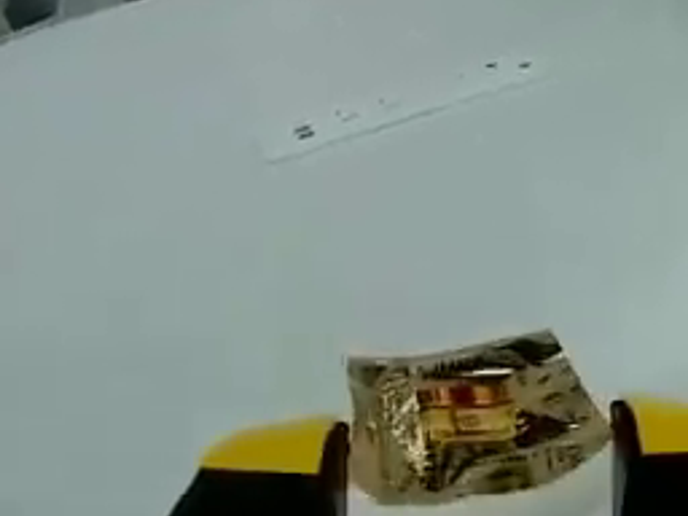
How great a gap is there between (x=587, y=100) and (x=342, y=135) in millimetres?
220

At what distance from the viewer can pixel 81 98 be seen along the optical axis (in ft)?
1.914

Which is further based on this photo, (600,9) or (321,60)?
(600,9)

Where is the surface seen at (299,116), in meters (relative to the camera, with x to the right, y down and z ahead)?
(-0.041, -0.122, 0.488)

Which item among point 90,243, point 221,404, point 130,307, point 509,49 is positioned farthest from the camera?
point 509,49

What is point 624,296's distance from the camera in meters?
0.296

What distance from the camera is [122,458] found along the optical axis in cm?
26.6

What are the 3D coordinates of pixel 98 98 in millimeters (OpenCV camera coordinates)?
(-283, -162, 579)

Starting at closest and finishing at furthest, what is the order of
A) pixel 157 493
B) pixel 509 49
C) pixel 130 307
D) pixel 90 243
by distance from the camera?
pixel 157 493 < pixel 130 307 < pixel 90 243 < pixel 509 49

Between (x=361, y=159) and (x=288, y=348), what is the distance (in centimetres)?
17.8

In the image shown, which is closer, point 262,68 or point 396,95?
point 396,95

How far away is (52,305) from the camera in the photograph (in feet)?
1.151

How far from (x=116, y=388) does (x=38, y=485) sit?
0.248 feet

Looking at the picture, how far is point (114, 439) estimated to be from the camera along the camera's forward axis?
27.5 cm

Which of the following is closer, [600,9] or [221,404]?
[221,404]

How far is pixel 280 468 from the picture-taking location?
9.3 centimetres

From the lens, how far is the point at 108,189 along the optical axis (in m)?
0.441

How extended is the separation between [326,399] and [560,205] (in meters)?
0.204

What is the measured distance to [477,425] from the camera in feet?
0.411

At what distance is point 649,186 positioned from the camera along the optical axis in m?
0.362

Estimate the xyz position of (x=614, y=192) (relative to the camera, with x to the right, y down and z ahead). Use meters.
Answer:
(0.187, -0.042, 0.362)

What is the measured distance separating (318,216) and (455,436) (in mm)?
275

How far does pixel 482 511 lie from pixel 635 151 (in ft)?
1.009
